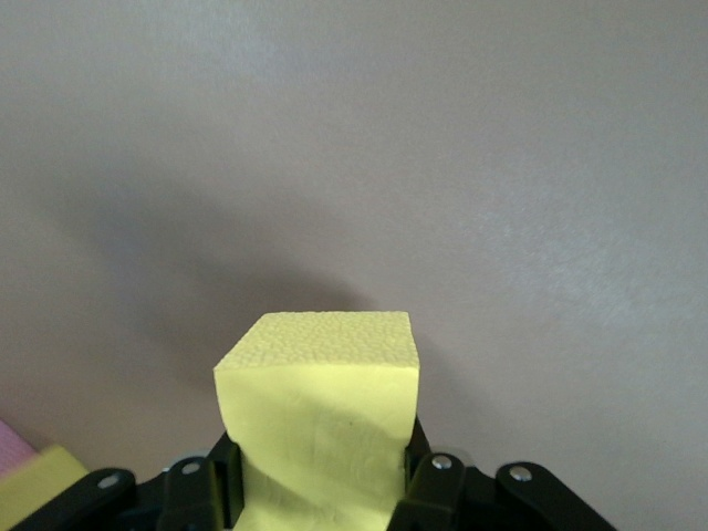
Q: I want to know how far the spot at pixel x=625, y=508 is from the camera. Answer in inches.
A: Its depth is about 8.7 in.
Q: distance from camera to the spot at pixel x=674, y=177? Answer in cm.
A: Looks like 20.4 cm.
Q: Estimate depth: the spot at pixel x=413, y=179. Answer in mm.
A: Somewhere near 212 mm.
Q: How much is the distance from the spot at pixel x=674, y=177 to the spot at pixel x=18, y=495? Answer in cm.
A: About 34.7 cm apart.
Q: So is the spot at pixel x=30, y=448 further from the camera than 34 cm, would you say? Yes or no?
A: no
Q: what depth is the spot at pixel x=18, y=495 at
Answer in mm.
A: Depth: 201 mm.
